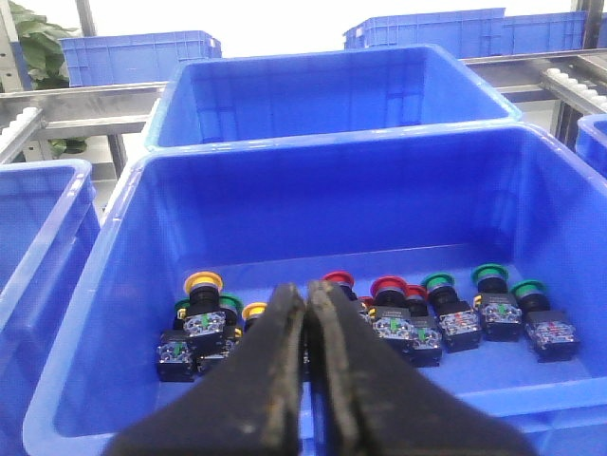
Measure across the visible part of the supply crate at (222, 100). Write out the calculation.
Physical size ≈ 42.9 cm
Edges: (157, 107), (481, 78)
Size in pixels = sqrt((481 - 157)^2 + (107 - 78)^2) = 325 px
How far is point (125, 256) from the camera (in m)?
0.39
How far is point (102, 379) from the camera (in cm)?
31.5
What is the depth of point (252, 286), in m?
0.54
